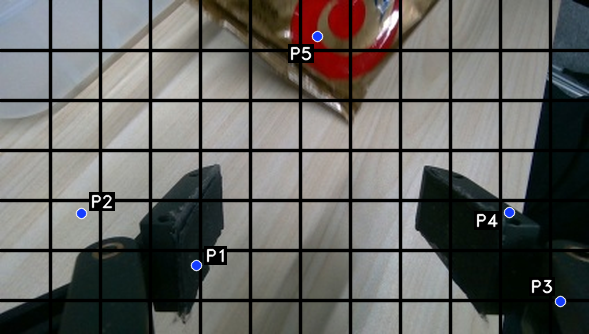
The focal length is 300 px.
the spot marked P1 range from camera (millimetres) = 76
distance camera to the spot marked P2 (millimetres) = 126
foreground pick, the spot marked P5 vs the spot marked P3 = spot marked P3
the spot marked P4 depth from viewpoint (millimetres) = 68
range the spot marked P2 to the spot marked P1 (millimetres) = 82
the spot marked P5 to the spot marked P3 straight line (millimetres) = 124
